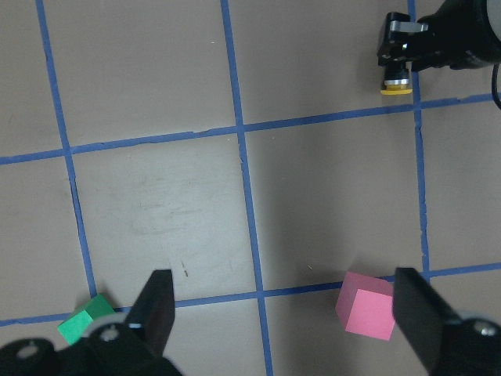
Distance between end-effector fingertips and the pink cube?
34.8 centimetres.
